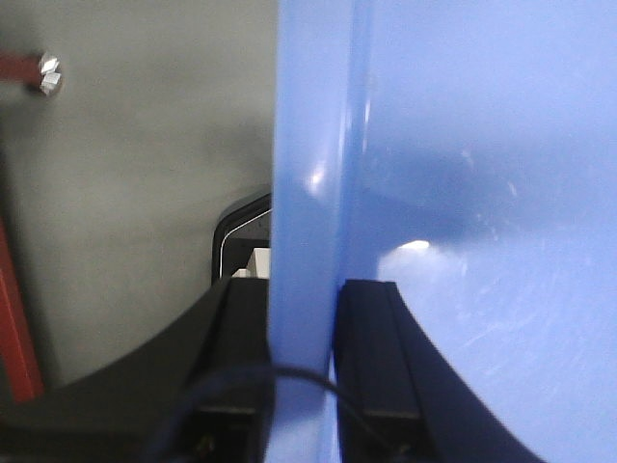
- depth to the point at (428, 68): 14 cm
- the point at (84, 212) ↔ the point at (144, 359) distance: 99 cm
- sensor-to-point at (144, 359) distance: 8 cm
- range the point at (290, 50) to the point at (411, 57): 7 cm
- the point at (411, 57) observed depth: 15 cm
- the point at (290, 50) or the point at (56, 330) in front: The point at (290, 50)
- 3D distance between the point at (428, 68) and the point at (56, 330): 122 cm
